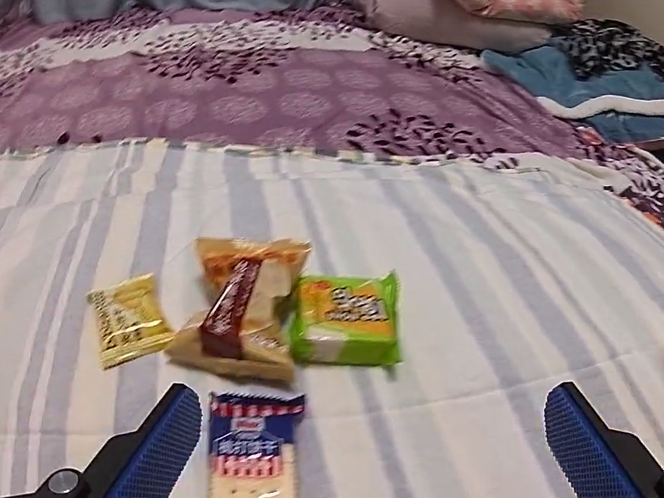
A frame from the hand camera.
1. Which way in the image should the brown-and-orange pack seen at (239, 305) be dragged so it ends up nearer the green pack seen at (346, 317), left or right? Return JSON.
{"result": "right"}
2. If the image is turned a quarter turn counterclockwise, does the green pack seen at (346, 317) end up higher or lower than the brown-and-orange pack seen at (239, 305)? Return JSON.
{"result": "higher"}
